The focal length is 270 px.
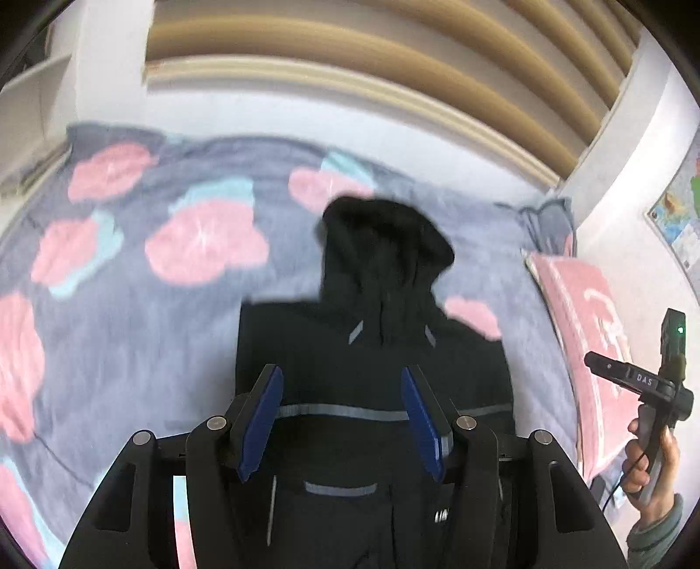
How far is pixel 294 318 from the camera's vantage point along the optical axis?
1.267 ft

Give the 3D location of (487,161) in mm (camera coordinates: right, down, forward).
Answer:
(435, -419, 668)

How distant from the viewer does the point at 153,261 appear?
1.194 ft

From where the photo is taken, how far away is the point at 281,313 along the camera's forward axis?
384 millimetres

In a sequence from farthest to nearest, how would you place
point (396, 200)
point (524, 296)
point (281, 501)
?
point (524, 296)
point (396, 200)
point (281, 501)

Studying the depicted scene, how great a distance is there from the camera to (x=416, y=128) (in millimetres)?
594

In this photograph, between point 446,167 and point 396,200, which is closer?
point 396,200

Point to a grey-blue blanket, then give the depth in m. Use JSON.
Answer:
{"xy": [131, 307], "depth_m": 0.315}

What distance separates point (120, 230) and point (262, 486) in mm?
505

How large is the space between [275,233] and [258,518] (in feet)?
1.488

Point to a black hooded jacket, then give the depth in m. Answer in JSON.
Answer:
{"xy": [372, 359], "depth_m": 0.383}

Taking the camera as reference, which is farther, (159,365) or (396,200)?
(396,200)

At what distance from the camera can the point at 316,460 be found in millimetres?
281

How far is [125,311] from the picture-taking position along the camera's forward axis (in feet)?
1.010

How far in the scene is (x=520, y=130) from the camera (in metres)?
0.541

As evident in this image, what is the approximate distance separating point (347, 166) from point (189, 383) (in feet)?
1.957

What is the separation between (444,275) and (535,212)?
58.7cm

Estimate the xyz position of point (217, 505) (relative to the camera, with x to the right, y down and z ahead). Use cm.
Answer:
(-3.0, 4.9, 4.4)

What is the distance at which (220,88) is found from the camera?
44.7cm
